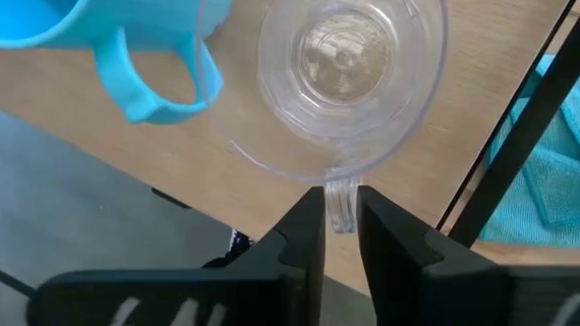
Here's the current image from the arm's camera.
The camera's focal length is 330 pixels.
(1) Is the teal cloth @ (570, 163) on the gripper's right or left side? Answer in a sentence.
Solution: To line up with the teal cloth @ (570, 163), the gripper must shift right.
(2) Is the black frame bar @ (531, 133) on the gripper's right or left side? Answer in a sentence.
Solution: To line up with the black frame bar @ (531, 133), the gripper must shift right.
(3) Would the black frame bar @ (531, 133) remain out ahead of the end effector after it moves 5 centimetres forward?
Solution: no
(4) How far away from the viewer does the teal cloth @ (570, 163) sit? Round it. Answer in a sentence.
Solution: Looking through the camera, the teal cloth @ (570, 163) is about 27 centimetres away.
(5) To center the gripper's aim on the black frame bar @ (531, 133), which vertical direction in the camera picture? Answer in a sentence.
Solution: Going by the hand-eye camera, the hand must shift toward the black frame bar @ (531, 133) up.
